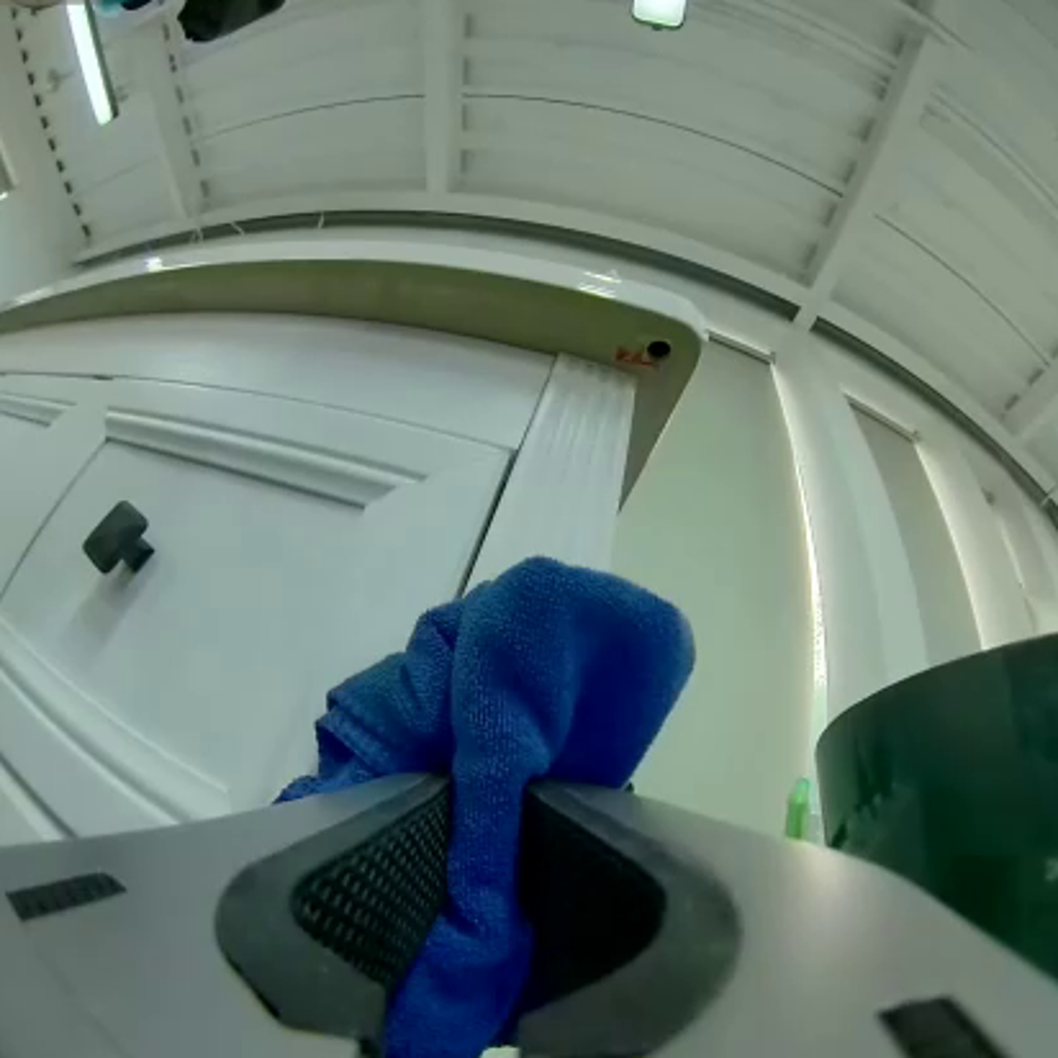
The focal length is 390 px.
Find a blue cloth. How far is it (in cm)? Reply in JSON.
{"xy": [504, 733], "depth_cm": 9.8}
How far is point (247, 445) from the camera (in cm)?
16.9
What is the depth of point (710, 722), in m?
0.751
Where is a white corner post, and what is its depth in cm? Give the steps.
Pixel: (555, 499)
Opposite edges: (511, 467), (616, 508)
Apparent span = √((616 - 511)² + (508 - 467)²) = 113 px
True span ≈ 5.0 cm
Distance from the camera = focal length · true span / apparent span = 390 · 5.0 / 113 = 17.3 cm
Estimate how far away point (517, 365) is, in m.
0.211
